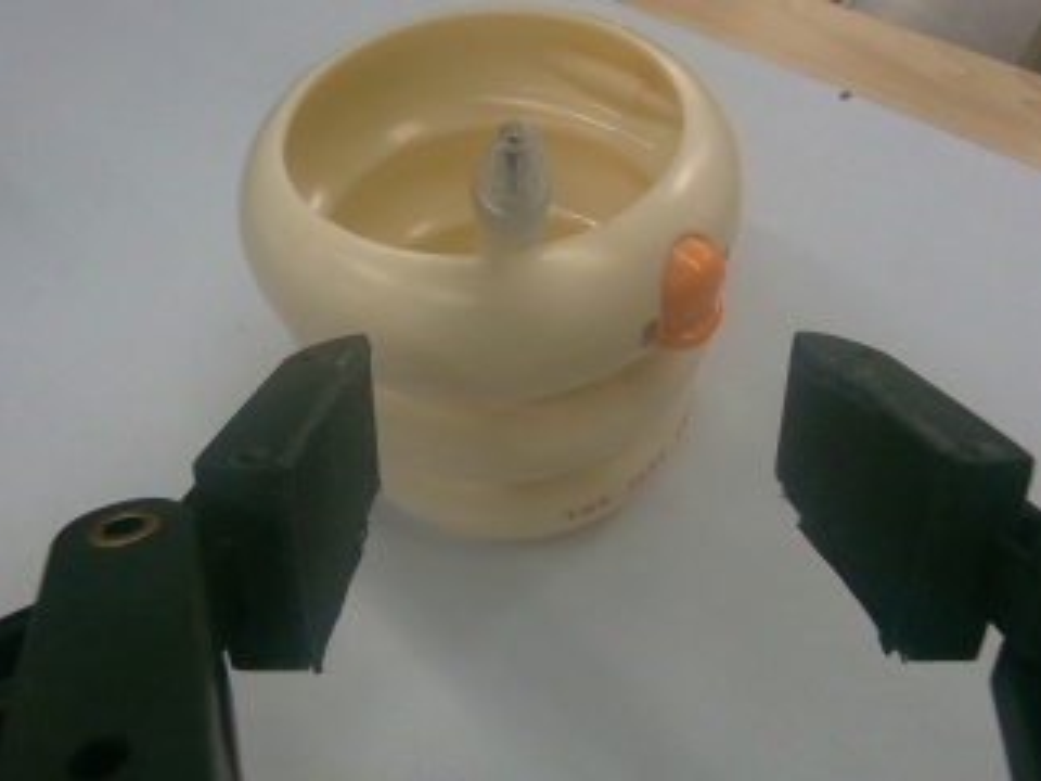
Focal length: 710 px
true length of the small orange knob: 0.8 inches.
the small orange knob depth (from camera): 4.9 inches.
